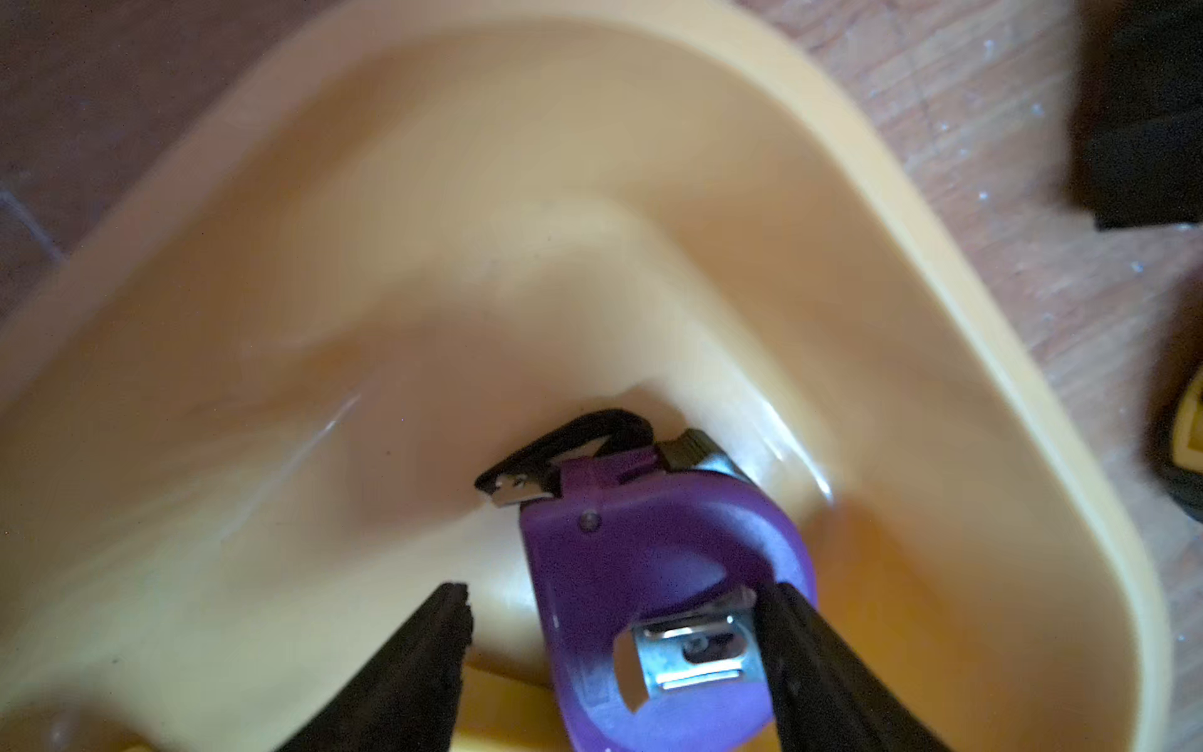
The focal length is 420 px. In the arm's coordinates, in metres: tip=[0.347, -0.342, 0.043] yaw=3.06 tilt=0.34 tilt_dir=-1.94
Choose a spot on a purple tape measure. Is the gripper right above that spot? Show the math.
Purple tape measure: at (650, 553)
Spot straight below the gripper: (605, 604)
Offset right in the image ≈ 0.009 m
Offset up in the image ≈ 0.015 m
Image right, in the arm's axes = (cos(yaw), sin(yaw)) = (cos(3.06), sin(3.06)) = (-0.997, 0.082)
Image up, in the arm's axes = (-sin(yaw), cos(yaw)) = (-0.082, -0.997)
Move = offset right × image right + offset up × image up = 0.009 × (-0.997, 0.082) + 0.015 × (-0.082, -0.997) = (-0.010, -0.014) m
Goal = tip + move = (0.347, -0.342) + (-0.010, -0.014) = (0.337, -0.356) m
Distance to move = √((-0.010)² + (-0.014)²) = 0.017 m
Lined up (within 0.02 m)? 0.017 < 0.02, so yes
